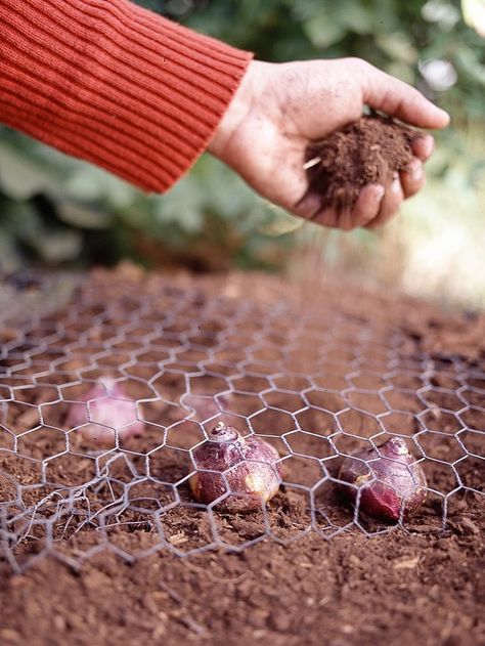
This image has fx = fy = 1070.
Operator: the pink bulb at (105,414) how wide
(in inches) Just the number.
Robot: 2.0
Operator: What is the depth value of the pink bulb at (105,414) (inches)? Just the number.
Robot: 28.6
